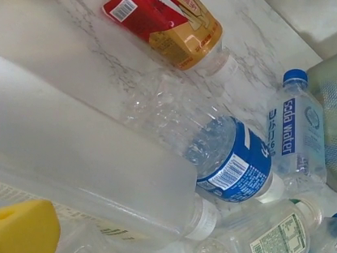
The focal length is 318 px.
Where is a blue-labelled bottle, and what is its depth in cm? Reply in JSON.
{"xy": [231, 158], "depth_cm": 24.1}
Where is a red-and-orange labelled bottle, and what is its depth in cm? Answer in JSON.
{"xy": [165, 12], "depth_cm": 25.2}
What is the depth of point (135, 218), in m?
0.177
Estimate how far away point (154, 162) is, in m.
0.195
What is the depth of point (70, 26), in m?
0.243
